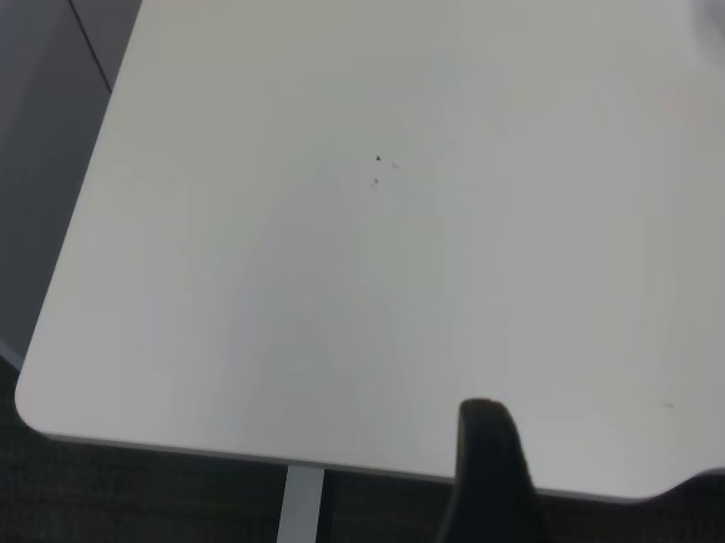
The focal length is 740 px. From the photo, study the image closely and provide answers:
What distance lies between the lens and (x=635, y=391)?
1.561 ft

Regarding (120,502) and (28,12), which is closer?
(28,12)

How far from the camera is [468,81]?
596mm

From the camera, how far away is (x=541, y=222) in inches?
21.07

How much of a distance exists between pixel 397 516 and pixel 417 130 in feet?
2.849

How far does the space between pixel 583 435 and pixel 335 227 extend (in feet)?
0.715

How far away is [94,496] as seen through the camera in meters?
1.305

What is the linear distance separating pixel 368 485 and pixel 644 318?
87.7 cm

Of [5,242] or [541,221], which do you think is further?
[5,242]

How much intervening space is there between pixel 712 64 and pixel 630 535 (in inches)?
35.26

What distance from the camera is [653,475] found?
451 millimetres

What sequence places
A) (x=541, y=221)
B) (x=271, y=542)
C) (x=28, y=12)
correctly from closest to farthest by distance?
(x=541, y=221), (x=28, y=12), (x=271, y=542)

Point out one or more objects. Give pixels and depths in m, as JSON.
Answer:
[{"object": "table leg", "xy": [299, 518], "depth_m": 1.213}]

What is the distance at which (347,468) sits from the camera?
459 millimetres

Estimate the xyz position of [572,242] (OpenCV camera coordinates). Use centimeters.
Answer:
(14.8, -2.1, 52.8)

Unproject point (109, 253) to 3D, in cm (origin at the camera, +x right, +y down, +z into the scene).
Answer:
(-17.8, -1.3, 52.7)

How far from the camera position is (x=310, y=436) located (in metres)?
0.464

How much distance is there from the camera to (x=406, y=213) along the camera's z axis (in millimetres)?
540
